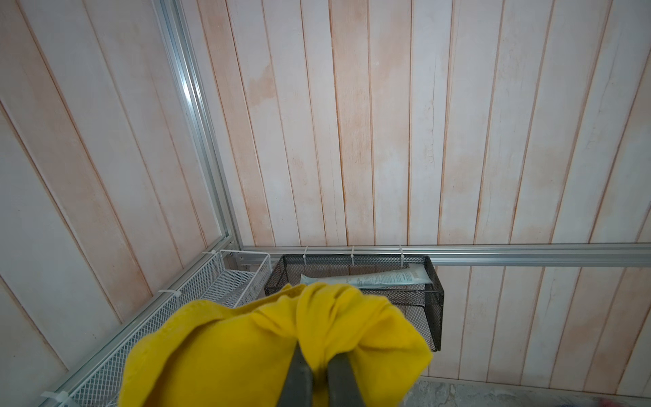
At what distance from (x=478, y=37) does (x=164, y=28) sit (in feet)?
1.83

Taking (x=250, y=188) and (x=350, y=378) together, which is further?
(x=250, y=188)

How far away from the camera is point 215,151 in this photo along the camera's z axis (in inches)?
20.25

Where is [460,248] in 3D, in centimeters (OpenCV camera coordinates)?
(30.1, 8.0, 48.6)

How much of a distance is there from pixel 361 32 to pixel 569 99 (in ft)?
1.21

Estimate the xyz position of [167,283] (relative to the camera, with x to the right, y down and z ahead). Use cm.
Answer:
(-27.7, 12.8, 41.6)

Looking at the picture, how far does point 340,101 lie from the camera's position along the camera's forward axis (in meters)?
0.45

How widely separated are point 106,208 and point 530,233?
75.9 cm

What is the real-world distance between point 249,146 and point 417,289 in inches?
17.35

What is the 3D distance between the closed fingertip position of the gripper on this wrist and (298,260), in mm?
462

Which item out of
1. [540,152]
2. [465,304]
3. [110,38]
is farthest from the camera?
[465,304]

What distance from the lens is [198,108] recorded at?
18.66 inches

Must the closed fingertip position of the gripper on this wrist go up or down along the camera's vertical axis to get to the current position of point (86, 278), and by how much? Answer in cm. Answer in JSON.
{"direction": "down", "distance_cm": 3.7}

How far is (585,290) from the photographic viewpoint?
0.49 meters

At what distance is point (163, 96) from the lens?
42.5 cm

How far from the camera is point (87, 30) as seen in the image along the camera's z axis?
31.4cm

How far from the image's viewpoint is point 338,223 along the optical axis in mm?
541

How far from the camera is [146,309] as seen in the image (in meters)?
0.37

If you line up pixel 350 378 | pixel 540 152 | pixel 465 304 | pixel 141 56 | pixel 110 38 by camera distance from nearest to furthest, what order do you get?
1. pixel 350 378
2. pixel 110 38
3. pixel 141 56
4. pixel 540 152
5. pixel 465 304

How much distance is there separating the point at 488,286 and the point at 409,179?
0.30 metres

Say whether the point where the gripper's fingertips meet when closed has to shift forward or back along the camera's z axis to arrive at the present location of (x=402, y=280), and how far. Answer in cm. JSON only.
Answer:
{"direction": "forward", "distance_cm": 34.4}

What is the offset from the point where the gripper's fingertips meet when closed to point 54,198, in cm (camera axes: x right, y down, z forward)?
(-32.3, -6.3, 18.3)

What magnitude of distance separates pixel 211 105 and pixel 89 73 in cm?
20.0

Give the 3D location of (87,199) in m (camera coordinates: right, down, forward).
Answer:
(-0.315, -0.012, 0.309)

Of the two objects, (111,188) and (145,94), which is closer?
(111,188)

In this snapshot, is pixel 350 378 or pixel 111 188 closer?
pixel 350 378

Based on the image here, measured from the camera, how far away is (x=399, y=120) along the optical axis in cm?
44.2
